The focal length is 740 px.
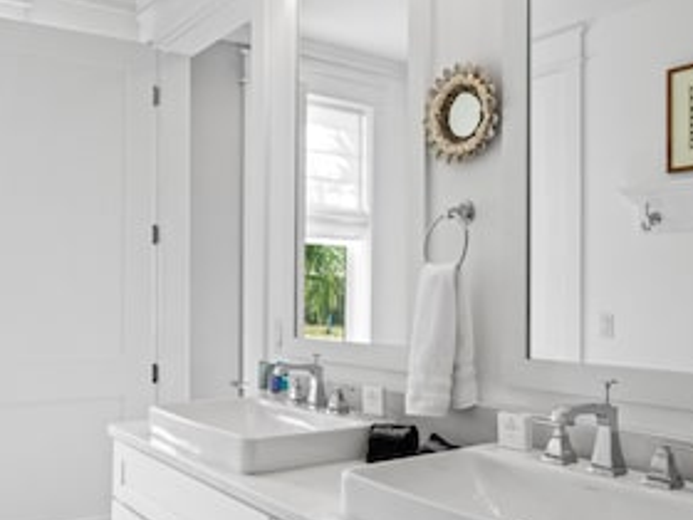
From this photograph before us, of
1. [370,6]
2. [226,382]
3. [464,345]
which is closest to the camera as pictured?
[464,345]

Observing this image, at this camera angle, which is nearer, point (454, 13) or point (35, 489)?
point (454, 13)

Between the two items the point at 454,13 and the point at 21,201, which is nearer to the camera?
the point at 454,13

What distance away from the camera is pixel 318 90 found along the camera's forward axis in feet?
7.30

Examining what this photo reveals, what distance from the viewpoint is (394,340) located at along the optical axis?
1.96 meters

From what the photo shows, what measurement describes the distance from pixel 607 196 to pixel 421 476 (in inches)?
25.4

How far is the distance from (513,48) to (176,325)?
215cm

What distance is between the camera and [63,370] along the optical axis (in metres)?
2.99

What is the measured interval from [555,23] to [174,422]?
1288 mm

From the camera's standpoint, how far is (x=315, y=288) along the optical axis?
2235 millimetres

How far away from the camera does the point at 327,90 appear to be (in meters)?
2.20

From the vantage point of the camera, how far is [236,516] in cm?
153

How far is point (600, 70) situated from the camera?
149 centimetres

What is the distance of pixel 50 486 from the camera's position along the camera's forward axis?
2957 mm

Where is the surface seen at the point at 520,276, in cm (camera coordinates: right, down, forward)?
(36, 4, 159)

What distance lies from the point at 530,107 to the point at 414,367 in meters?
0.62

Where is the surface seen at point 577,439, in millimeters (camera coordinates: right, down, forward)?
(446, 353, 1463)

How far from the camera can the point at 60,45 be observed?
303cm

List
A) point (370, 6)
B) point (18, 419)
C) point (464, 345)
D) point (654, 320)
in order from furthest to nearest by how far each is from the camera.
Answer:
1. point (18, 419)
2. point (370, 6)
3. point (464, 345)
4. point (654, 320)

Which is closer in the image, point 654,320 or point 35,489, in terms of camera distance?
point 654,320

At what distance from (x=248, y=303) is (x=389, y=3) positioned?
109cm

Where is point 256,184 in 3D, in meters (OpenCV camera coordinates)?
(-0.31, -0.25, 2.48)

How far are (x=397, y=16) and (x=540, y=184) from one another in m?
0.66
